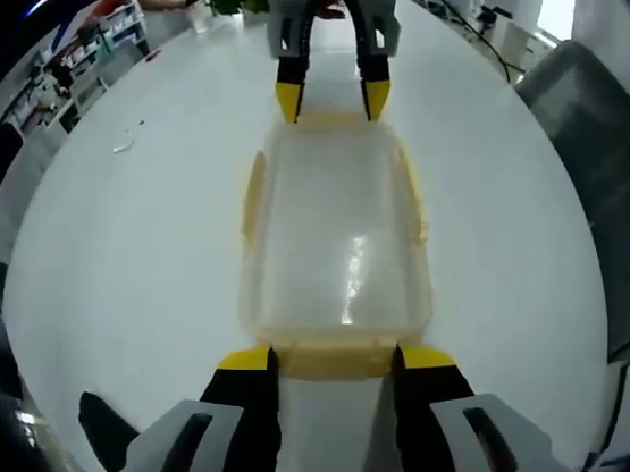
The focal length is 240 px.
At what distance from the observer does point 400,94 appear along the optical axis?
225mm

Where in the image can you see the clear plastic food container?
(336, 234)

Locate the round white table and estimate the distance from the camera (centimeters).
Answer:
[137,245], 16.8 centimeters

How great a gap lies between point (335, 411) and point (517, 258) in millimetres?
161

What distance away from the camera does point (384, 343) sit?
0.337 ft

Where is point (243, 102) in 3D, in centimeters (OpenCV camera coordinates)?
(-8.6, -15.4, 24.2)

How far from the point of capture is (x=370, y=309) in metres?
0.127

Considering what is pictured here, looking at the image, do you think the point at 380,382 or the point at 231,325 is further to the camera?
the point at 231,325

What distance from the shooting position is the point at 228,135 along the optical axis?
0.702 feet

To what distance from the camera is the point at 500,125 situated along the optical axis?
197 millimetres

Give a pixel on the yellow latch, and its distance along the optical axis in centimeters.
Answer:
[321,360], 10.4 centimeters

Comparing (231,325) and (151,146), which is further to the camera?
(151,146)

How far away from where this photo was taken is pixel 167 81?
0.345m

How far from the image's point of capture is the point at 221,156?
0.200 meters

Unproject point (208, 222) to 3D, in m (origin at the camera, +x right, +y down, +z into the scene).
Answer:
(-0.080, -0.010, 0.168)

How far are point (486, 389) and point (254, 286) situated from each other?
0.159 metres

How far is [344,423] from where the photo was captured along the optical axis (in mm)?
102

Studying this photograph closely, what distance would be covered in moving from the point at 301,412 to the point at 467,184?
0.653 ft

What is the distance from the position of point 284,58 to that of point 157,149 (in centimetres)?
18.2

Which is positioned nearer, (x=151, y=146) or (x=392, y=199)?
(x=392, y=199)
